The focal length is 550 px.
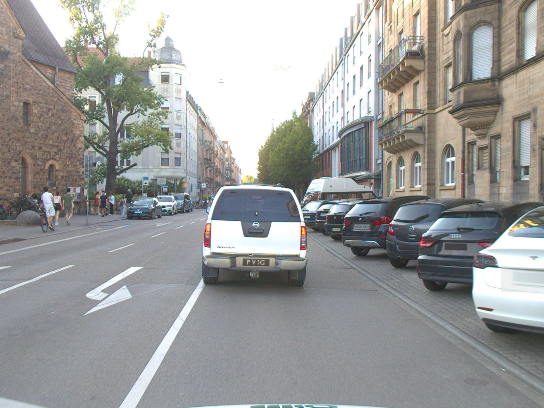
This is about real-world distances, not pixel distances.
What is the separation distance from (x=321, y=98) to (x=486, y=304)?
74139mm

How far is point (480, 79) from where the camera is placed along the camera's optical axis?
2084cm

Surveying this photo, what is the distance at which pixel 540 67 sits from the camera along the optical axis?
57.9 feet

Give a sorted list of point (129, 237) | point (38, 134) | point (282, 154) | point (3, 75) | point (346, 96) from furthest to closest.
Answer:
1. point (282, 154)
2. point (346, 96)
3. point (38, 134)
4. point (3, 75)
5. point (129, 237)

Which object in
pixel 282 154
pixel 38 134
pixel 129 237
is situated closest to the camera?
pixel 129 237

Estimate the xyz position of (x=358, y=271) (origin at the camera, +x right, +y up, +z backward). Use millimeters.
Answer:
(1954, -1458, -12481)

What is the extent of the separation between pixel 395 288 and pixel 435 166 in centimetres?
1943

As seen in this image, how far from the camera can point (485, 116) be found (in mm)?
21081

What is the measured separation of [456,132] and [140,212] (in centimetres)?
2136

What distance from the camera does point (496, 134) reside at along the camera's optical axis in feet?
69.4

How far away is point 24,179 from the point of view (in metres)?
35.4

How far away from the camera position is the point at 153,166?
74724mm

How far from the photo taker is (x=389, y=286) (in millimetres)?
10233

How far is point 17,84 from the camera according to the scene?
33181mm

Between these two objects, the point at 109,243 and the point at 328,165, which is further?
the point at 328,165

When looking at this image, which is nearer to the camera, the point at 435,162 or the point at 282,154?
the point at 435,162

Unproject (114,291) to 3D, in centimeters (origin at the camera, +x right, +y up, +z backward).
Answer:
(-255, -135, -887)

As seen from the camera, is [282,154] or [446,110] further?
[282,154]

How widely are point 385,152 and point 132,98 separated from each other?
99.1 feet

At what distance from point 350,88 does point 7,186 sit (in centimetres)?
3351

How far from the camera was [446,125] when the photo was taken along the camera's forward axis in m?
26.3

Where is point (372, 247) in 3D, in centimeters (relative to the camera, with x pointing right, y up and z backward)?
(273, -112, -1494)

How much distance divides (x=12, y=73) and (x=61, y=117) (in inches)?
217
